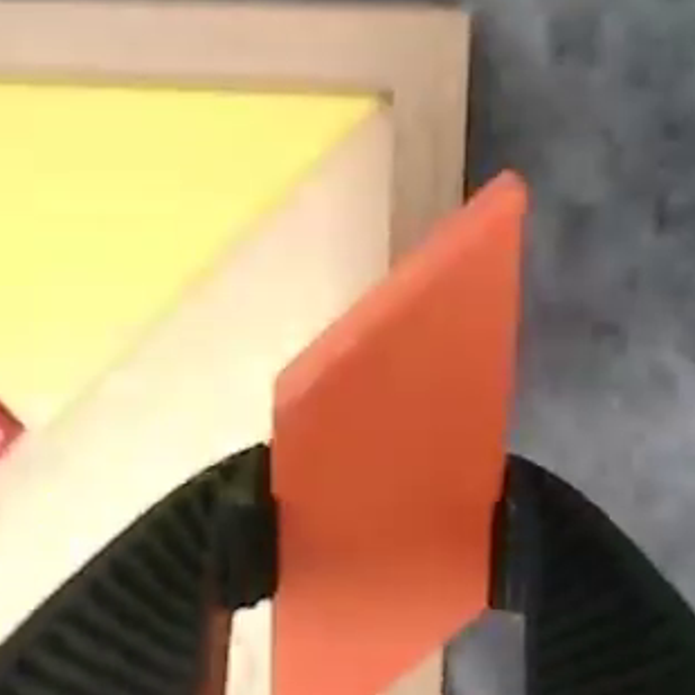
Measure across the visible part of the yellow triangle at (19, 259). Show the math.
Actual span ≈ 4.8 cm
Edge pixels: (14, 414), (26, 79)
Span in the image = √((26 − 14)² + (414 − 79)²) = 335 px
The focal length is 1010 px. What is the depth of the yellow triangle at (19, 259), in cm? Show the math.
Distance from the camera = focal length × actual span / span in the image = 1010 × 4.8 / 335 = 14.5 cm
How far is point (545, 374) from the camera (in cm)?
15.0
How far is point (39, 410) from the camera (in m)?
0.15
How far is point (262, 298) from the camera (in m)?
0.14
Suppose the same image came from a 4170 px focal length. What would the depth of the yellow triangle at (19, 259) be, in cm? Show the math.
Distance from the camera = focal length × actual span / span in the image = 4170 × 4.8 / 335 = 59.7 cm
